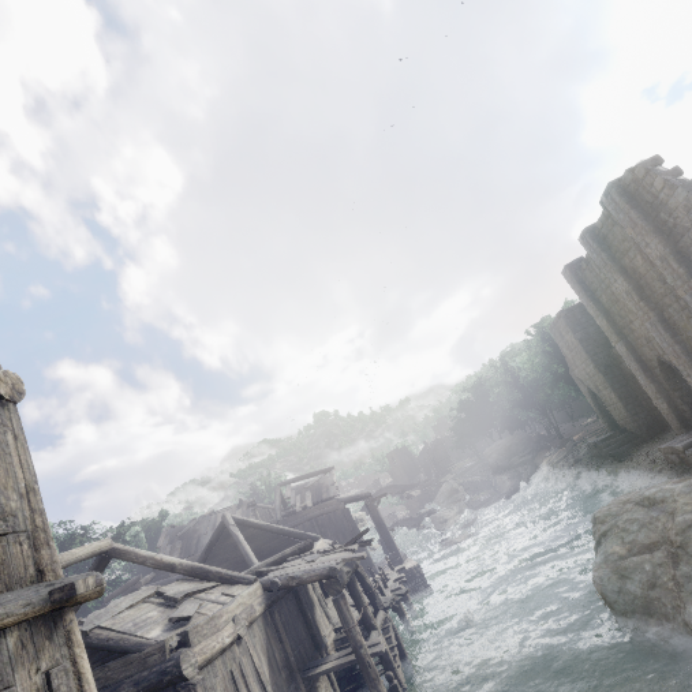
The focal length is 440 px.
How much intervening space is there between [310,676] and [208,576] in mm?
4262

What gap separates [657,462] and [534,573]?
36.8 feet

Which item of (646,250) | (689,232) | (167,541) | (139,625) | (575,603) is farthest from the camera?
(167,541)

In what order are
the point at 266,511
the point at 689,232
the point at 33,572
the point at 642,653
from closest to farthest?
the point at 33,572 → the point at 642,653 → the point at 689,232 → the point at 266,511

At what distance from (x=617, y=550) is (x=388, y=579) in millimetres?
11616

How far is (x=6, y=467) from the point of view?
15.9ft

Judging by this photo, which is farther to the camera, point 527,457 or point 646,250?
point 527,457

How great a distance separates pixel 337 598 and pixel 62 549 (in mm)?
31859

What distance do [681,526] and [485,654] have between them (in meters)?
8.48

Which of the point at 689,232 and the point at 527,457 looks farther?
the point at 527,457

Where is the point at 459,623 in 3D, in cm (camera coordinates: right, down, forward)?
(504, 1230, 1884)

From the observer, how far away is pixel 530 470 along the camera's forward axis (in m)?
49.0

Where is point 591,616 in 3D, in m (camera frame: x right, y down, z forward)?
(8.45, 9.32, 14.58)

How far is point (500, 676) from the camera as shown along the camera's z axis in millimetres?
13632

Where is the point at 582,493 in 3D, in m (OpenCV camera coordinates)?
(16.44, 10.32, 29.78)

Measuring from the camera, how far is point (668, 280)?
19501mm

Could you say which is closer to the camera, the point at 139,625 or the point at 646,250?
the point at 139,625

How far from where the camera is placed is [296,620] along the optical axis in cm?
1457

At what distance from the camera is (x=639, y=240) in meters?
20.1

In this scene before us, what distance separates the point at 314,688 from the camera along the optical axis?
43.7 ft

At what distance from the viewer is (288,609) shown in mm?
14449

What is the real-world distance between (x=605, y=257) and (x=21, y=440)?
86.1ft

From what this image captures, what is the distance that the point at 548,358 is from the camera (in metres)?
44.3
